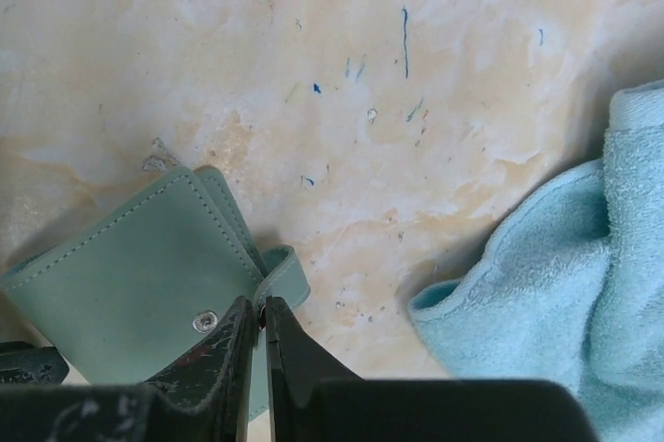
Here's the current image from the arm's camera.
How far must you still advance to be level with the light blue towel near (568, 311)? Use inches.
Still 1.4 inches.
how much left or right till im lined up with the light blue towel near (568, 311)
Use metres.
0.156 metres to the right, roughly.
